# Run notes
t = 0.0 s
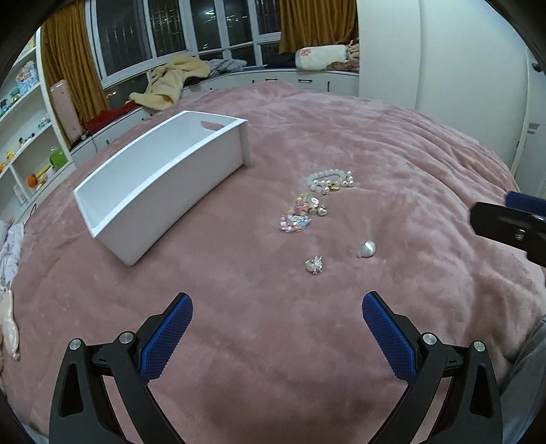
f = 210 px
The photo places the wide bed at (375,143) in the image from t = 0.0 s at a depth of 409 mm.
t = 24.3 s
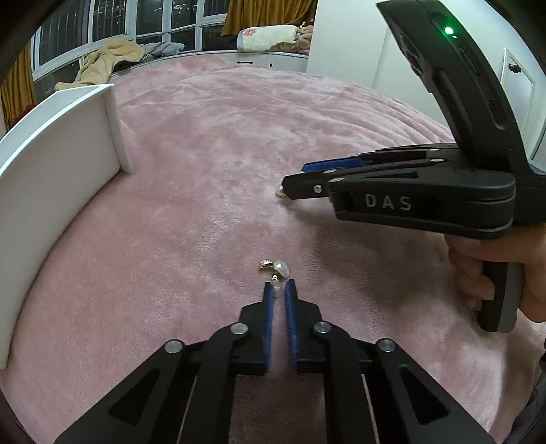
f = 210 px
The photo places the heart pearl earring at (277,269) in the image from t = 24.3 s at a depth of 124 mm.
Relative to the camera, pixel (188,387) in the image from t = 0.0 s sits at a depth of 162 mm.
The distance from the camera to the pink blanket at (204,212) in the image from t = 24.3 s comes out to 147 mm.
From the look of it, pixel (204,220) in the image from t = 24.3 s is 143 mm from the camera.
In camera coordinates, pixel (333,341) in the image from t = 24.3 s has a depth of 70 mm.
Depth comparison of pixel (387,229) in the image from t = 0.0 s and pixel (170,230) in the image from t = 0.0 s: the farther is pixel (170,230) in the image from t = 0.0 s.
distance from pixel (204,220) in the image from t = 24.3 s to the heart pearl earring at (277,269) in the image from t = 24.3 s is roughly 63 mm
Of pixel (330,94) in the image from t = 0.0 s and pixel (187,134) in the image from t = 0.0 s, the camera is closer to pixel (187,134) in the image from t = 0.0 s.
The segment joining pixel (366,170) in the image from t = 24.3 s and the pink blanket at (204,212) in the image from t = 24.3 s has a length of 112 mm.
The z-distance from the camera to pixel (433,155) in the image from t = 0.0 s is 367 mm.
